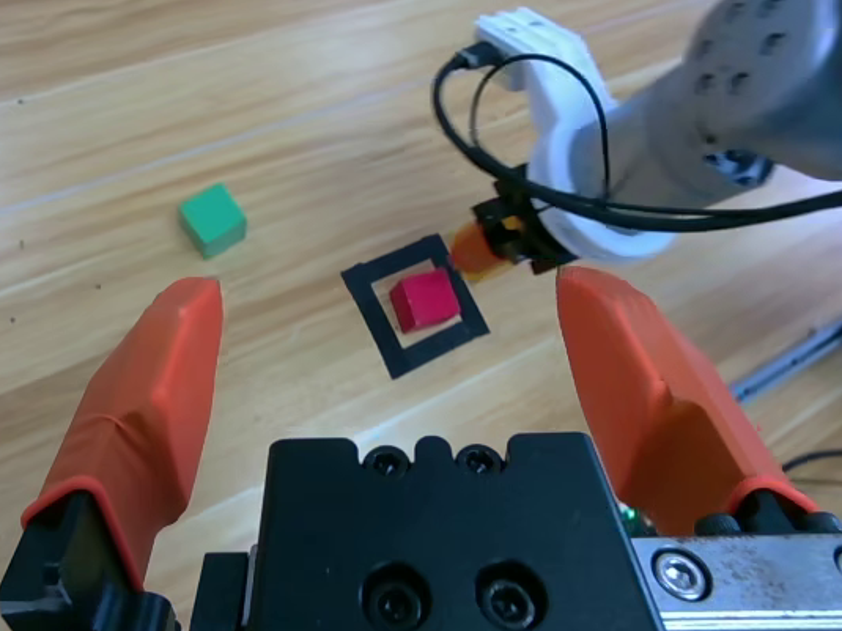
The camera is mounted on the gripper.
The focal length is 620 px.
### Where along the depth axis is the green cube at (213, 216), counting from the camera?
495 millimeters

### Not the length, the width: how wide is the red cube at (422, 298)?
53 millimeters

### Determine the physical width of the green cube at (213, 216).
44 millimeters

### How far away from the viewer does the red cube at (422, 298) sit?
514 millimeters

